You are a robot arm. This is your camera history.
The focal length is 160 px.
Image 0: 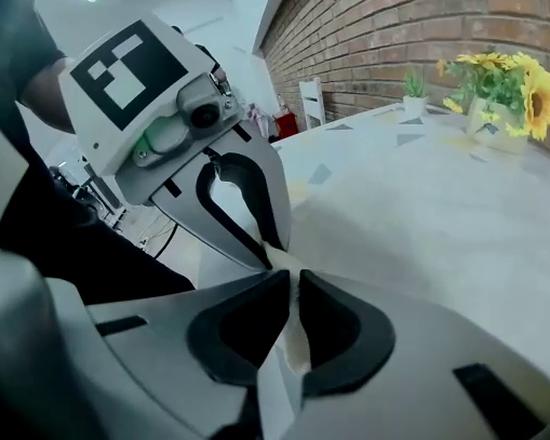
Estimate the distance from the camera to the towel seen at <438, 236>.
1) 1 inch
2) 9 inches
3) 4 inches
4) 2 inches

3)

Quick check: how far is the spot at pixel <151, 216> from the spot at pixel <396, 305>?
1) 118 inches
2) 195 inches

1)

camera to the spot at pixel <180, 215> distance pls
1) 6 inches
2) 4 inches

2)

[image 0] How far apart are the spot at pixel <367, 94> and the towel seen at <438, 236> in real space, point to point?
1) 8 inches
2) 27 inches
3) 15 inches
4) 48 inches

2)

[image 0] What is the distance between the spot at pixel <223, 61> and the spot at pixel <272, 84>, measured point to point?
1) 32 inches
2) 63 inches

1)

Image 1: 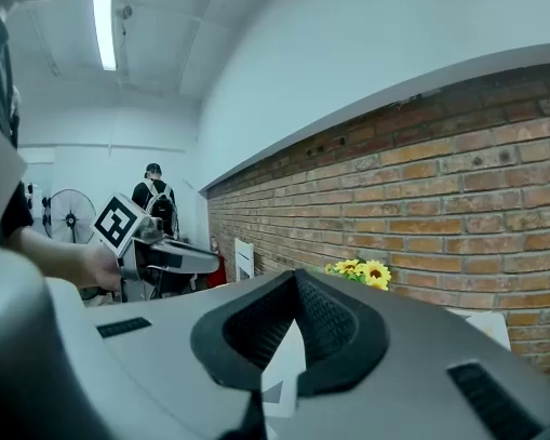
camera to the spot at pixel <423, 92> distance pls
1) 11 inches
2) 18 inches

1)

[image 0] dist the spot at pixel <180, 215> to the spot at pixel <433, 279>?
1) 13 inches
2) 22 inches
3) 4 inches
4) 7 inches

4)

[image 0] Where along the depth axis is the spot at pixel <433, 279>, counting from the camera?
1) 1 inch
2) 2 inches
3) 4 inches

3)

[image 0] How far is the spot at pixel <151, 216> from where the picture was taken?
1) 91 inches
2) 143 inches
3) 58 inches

1)

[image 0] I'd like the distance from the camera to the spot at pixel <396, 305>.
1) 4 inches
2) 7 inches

1)

